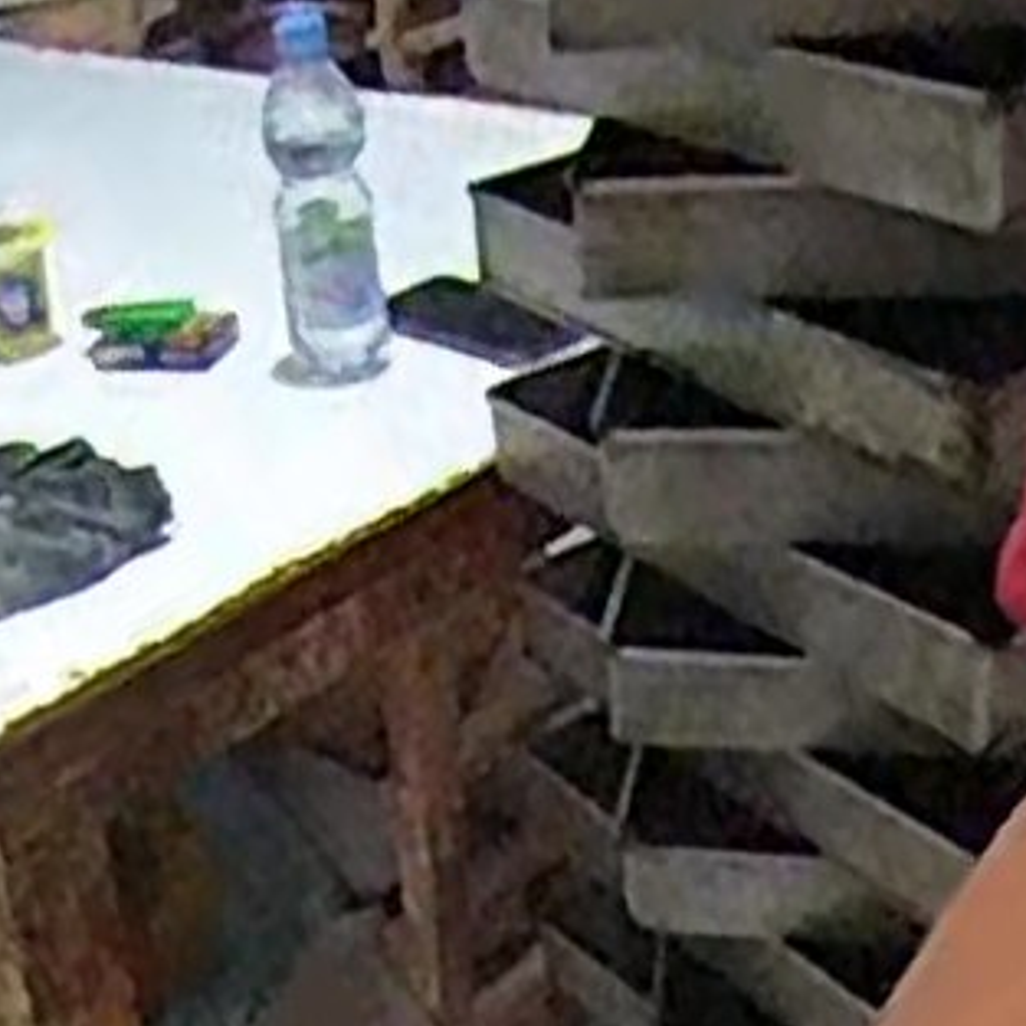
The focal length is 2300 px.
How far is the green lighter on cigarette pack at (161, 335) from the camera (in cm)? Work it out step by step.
Edge pixels: (88, 334), (239, 334)
Physical size ≈ 10.1 cm
Size in the image = 239 - 88 = 151 px
Depth = focal length × physical size / size in the image = 2300 × 10.1 / 151 = 153.8 cm
